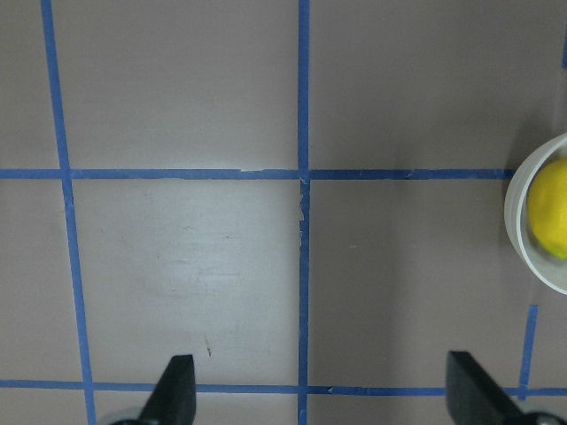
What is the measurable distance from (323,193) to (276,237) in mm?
66

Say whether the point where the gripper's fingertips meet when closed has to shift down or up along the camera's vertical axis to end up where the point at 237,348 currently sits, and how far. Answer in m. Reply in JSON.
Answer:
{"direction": "down", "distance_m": 0.088}

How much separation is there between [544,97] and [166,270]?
0.407 meters

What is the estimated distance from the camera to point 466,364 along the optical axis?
5.19 inches

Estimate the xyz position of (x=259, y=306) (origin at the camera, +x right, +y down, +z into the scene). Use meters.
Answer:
(-0.028, 0.098, 0.435)

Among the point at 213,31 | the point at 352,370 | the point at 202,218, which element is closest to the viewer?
the point at 213,31

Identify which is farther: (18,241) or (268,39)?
(18,241)

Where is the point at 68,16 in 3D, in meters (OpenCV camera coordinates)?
(-0.202, -0.184, 0.380)

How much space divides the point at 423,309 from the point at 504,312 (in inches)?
3.35

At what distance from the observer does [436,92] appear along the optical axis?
38.7 centimetres

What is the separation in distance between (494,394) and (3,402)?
544 millimetres

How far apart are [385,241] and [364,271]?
3.8 cm

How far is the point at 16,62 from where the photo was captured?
389 mm

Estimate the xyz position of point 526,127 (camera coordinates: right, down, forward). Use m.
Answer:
(0.230, -0.083, 0.392)

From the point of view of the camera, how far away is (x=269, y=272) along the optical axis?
16.79 inches

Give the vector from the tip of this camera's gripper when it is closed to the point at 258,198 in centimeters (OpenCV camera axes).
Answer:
(-4.0, -7.3, 25.1)

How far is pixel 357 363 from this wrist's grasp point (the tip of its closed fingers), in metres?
0.311

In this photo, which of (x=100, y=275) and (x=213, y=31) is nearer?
(x=213, y=31)

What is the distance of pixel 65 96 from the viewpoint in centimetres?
39.5

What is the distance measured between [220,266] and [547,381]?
0.376 m

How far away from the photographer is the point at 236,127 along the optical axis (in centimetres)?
39.7

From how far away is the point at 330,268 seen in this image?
42.4 cm

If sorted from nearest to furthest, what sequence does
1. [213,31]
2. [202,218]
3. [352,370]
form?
[213,31], [202,218], [352,370]

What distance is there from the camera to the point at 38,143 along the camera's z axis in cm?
40.5

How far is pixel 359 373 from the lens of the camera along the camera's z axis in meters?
0.448

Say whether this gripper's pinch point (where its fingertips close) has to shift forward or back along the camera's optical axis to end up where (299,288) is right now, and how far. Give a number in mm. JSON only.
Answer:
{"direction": "forward", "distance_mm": 269}
